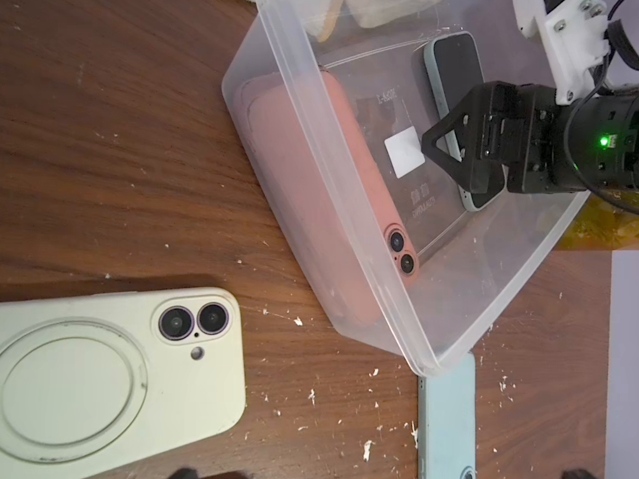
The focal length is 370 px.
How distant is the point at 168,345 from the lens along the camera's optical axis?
0.196 metres

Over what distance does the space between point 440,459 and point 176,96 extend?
323 mm

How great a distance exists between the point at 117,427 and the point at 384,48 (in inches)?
11.63

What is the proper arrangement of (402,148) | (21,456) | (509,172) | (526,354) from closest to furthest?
(21,456) < (509,172) < (402,148) < (526,354)

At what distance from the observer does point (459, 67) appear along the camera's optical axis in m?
0.333

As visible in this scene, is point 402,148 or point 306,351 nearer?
point 306,351

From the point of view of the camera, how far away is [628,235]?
349mm

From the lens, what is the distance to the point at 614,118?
198mm

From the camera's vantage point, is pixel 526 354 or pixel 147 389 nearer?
pixel 147 389

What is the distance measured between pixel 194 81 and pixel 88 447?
0.176 m

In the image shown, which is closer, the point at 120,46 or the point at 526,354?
the point at 120,46

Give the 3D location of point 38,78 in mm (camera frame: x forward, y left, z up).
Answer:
(187, 120, 65)

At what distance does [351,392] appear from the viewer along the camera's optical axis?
0.874ft

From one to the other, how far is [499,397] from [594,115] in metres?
0.296

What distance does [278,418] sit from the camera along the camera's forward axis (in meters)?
0.235

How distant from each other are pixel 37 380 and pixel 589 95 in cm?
32.5

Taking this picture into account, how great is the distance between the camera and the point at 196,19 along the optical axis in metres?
0.223

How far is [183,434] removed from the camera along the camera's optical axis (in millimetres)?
197

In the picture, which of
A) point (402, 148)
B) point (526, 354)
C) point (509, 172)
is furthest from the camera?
point (526, 354)

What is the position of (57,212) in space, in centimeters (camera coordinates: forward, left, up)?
(18.7, 11.5, 1.1)

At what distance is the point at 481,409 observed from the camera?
35.8 cm

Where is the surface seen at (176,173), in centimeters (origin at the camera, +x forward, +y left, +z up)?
(21.3, 7.3, 3.2)

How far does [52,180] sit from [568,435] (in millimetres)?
633
